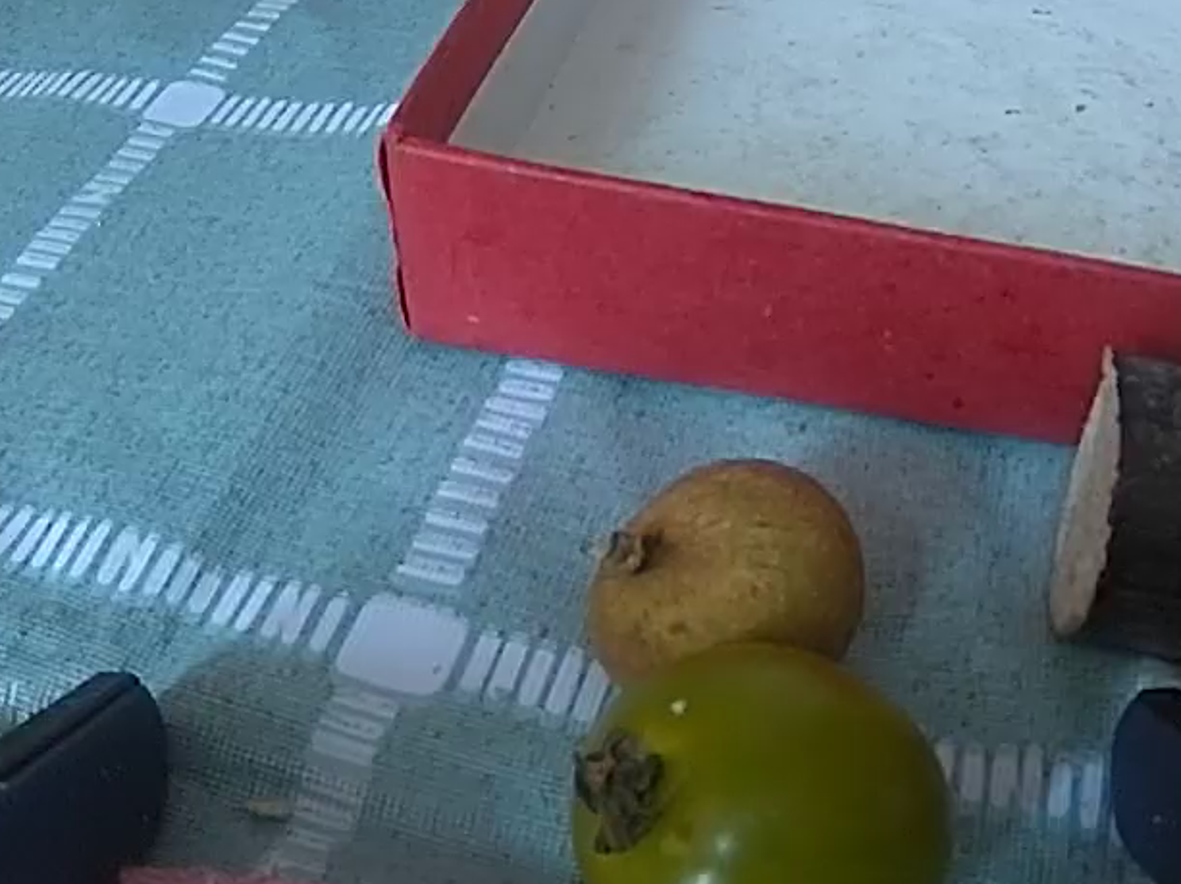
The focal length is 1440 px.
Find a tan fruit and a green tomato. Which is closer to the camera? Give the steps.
Tan fruit: at (729, 555), depth ≈ 14.8 cm
Green tomato: at (760, 815), depth ≈ 11.9 cm
Comparison: 11.9 < 14.8
Closer to the camera: green tomato
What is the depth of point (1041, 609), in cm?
17.0
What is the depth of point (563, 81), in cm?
25.8
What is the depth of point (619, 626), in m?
0.149
